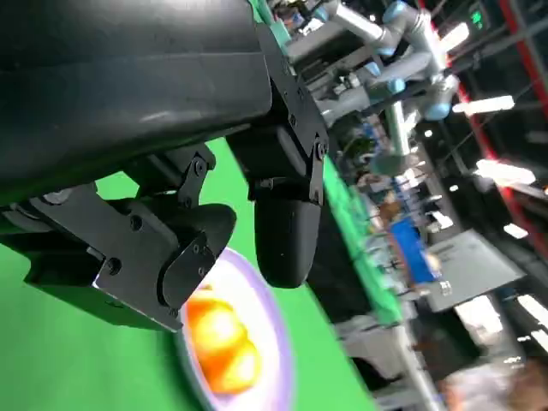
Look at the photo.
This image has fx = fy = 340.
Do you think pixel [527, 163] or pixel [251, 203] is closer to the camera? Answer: Should be pixel [251, 203].
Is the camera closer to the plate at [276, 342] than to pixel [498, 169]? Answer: yep
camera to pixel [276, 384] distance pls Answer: Approximately 38 centimeters.
